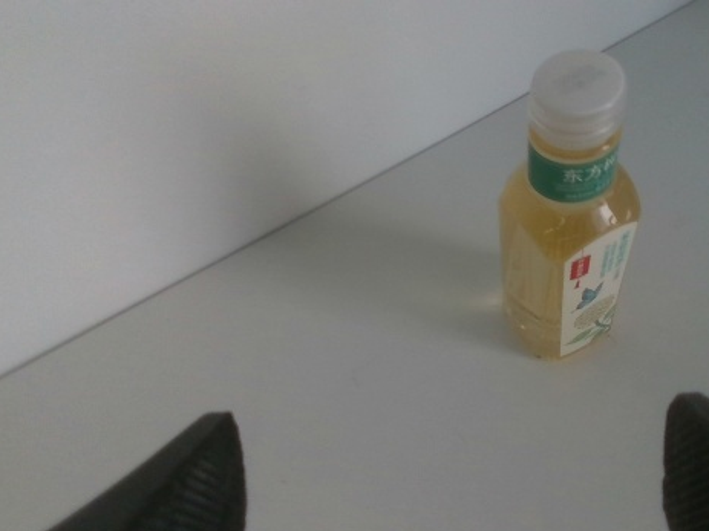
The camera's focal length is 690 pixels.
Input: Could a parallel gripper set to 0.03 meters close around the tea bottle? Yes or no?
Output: no
